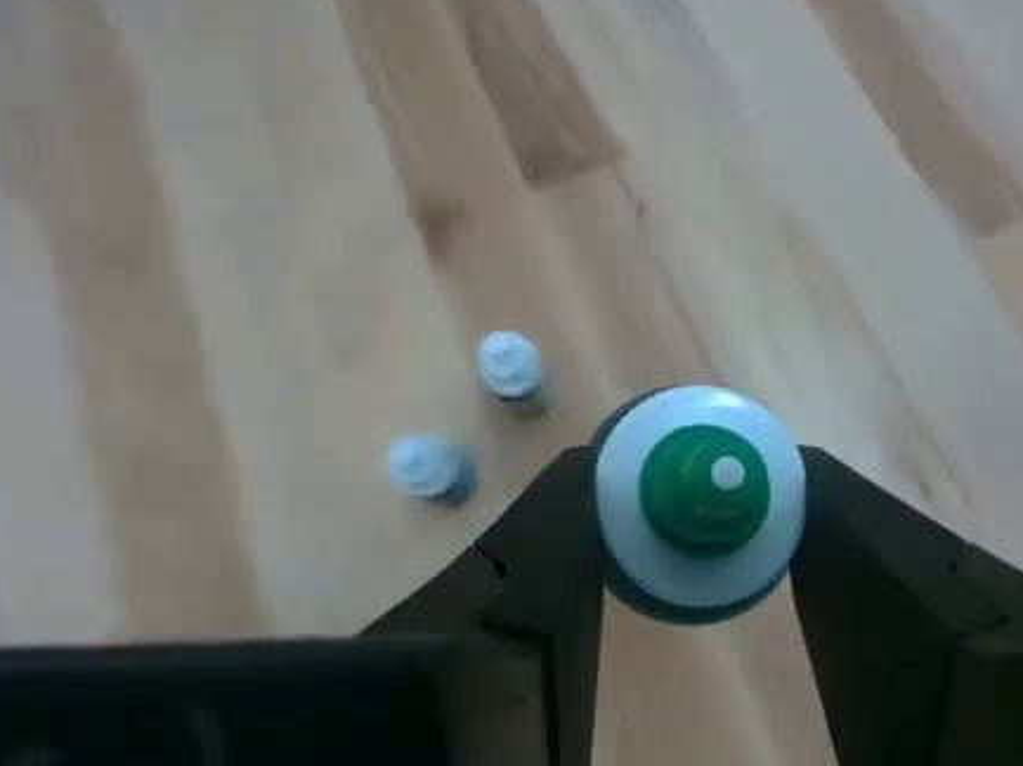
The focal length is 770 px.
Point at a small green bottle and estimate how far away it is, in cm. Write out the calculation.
Position in the image: (693, 502)
Edges: (696, 385), (705, 622)
Size in pixels = √((705 − 696)² + (622 − 385)²) = 237 px
True size ≈ 3.0 cm
Distance = focal length × true size ÷ size in pixels = 770 × 3.0 ÷ 237 = 9.7 cm
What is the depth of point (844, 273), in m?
0.268
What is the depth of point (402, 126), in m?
0.301
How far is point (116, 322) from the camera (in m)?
0.281
